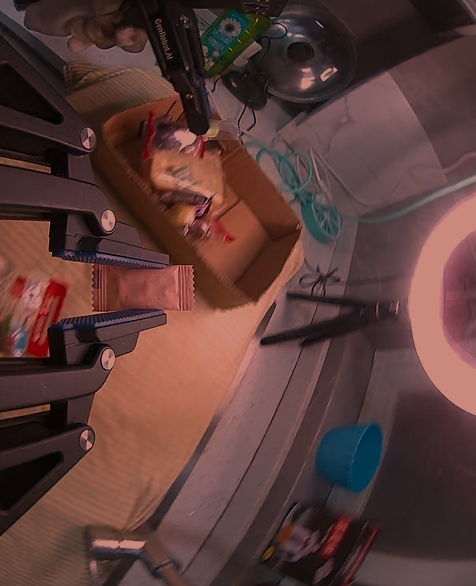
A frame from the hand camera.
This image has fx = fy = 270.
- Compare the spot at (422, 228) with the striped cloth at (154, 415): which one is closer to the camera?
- The striped cloth at (154, 415)
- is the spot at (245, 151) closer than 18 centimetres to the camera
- No
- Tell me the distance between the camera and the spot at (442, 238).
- 25.9 centimetres
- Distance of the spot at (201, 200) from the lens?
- 28.2 centimetres
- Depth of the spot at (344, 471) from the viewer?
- 27.8 centimetres
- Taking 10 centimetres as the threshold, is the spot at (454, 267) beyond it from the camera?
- Yes
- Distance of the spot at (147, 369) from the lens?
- 26.2 centimetres
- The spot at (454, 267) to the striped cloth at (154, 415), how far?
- 38.6 centimetres
